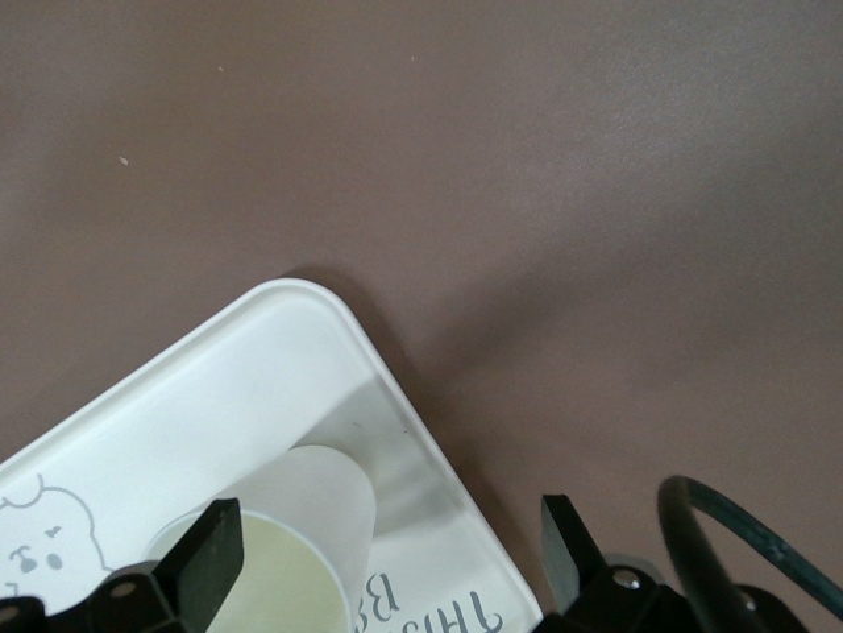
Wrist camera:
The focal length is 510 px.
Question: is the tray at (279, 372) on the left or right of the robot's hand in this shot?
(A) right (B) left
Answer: (B) left

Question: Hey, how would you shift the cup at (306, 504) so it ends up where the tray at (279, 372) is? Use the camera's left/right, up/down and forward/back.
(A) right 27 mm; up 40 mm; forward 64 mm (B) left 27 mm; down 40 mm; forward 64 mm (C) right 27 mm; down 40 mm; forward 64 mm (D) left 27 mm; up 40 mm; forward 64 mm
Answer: (D) left 27 mm; up 40 mm; forward 64 mm

